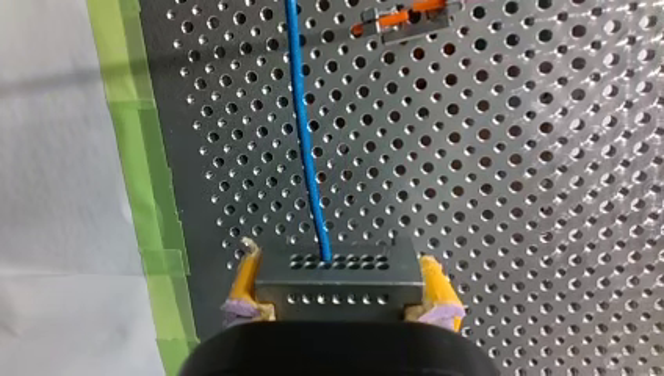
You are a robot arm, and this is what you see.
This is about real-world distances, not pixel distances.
The segment joining the point at (586, 329) and the point at (559, 227) has a length of 9 cm.
From the lens, the point at (213, 35) is about 34 cm away.
The point at (559, 227) has a depth from the camera of 34 cm.
The estimated depth of the point at (270, 38) from the camera is 33 cm.
The point at (586, 329) is at a depth of 37 cm.
The point at (124, 102) and the point at (213, 35) sit about 9 cm from each other.
